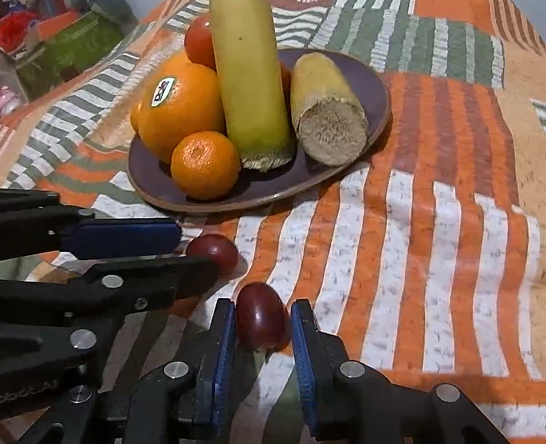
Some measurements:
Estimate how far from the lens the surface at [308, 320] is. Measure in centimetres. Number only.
10.2

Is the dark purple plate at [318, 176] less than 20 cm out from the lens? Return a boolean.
True

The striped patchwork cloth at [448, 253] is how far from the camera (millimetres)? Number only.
128

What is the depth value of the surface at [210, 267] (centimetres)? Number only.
12.7

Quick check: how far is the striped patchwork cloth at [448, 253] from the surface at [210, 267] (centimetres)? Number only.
10.6

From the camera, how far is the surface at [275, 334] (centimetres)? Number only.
11.0

